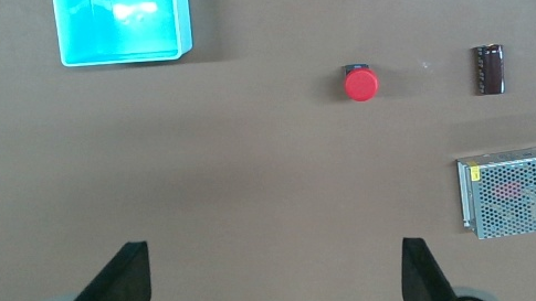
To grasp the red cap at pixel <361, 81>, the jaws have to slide right.
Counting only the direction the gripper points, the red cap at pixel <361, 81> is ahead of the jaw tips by 333 mm.
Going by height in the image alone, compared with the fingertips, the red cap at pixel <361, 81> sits higher.
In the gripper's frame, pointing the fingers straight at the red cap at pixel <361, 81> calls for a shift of 75 mm right and 42 mm up.
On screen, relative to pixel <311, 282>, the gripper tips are higher.
